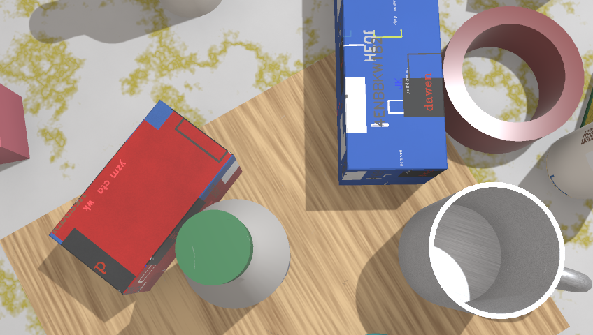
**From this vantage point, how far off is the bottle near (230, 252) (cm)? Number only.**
23.9

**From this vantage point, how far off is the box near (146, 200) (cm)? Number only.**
40.0

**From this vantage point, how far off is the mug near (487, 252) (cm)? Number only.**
46.4

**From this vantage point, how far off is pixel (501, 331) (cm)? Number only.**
45.9

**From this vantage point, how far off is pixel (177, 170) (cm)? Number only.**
40.3

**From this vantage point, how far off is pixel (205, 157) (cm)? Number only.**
40.5

